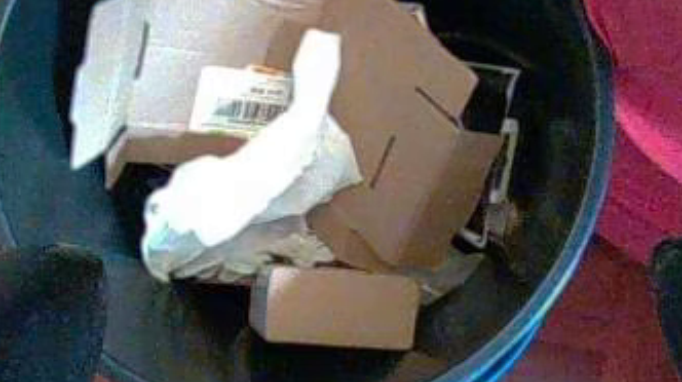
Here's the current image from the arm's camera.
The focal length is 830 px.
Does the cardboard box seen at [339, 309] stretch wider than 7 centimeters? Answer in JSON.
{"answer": false}
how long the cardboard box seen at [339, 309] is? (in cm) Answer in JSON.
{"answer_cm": 8.3}
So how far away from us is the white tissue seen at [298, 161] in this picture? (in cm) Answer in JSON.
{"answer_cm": 43.6}
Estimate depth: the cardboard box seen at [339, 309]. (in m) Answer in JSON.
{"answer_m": 0.412}
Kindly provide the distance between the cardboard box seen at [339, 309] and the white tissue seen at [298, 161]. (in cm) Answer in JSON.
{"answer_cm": 8.2}
